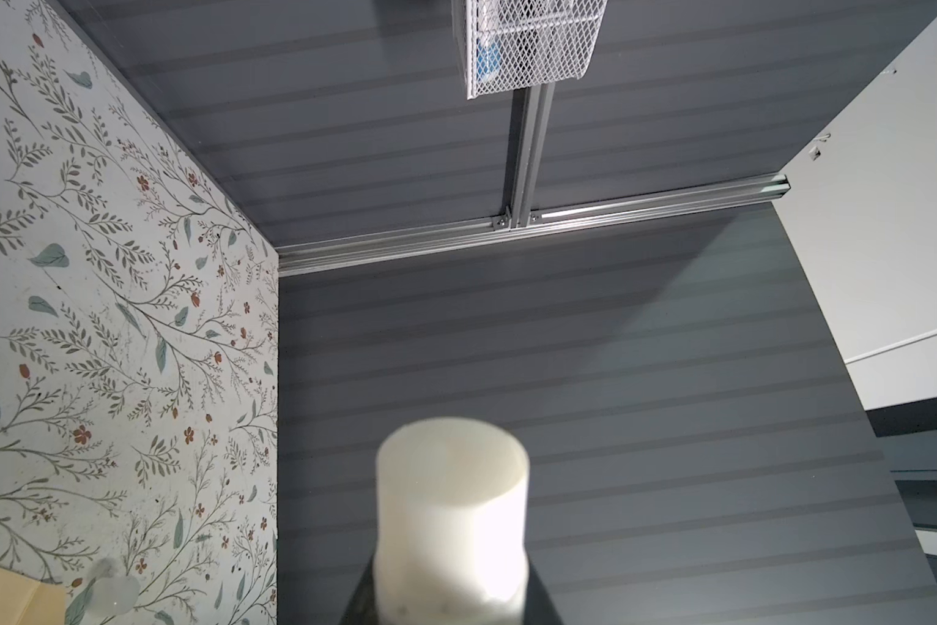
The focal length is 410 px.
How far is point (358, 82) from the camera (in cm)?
49.2
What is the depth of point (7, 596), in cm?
26.4
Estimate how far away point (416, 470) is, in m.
0.063
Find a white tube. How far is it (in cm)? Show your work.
Pixel: (452, 465)
Endpoints: (374, 559), (526, 560)
Size in the image = √((526 - 374)² + (560 - 559)²) = 152 px
Real size ≈ 2.4 cm
Distance from the camera = focal length × real size / size in the image = 410 × 2.4 / 152 = 6.5 cm
